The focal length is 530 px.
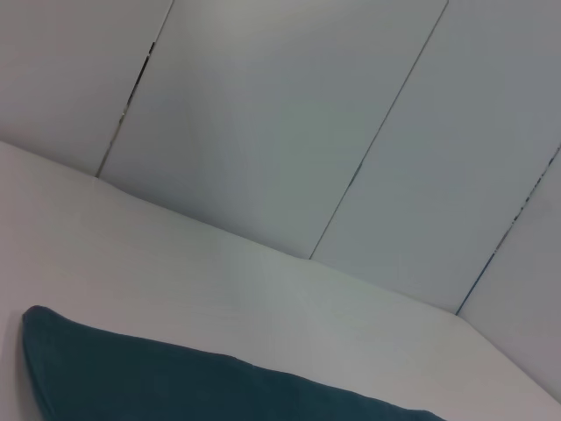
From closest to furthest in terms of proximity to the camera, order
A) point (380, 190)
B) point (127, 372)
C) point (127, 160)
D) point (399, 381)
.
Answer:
point (127, 372)
point (399, 381)
point (127, 160)
point (380, 190)

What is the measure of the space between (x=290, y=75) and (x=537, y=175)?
1.833ft

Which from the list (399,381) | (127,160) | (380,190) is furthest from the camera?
(380,190)

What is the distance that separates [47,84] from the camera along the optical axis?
75.1 centimetres

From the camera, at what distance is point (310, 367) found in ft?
1.85

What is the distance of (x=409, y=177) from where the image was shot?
96.8cm

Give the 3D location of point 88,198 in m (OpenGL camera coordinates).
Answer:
(-0.249, 0.021, -0.716)

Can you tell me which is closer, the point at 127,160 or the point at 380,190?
the point at 127,160

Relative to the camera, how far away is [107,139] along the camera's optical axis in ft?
2.63

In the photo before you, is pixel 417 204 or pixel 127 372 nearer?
pixel 127 372

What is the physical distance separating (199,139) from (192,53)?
0.416ft

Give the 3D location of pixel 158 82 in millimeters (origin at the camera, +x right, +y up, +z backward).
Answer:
(-172, 194, -790)

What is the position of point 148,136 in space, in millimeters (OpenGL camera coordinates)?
(-192, 118, -814)

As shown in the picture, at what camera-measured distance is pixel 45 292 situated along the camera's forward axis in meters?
0.46

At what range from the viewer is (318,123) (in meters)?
0.88

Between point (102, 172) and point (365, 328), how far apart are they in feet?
1.50

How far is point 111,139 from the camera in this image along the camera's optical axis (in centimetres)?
80.2

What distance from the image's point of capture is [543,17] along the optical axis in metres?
0.94

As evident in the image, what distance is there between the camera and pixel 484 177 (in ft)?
3.35

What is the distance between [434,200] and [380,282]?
0.19m

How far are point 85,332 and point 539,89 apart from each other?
0.91 metres

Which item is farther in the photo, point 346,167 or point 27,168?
point 346,167

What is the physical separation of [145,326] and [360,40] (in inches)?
22.97
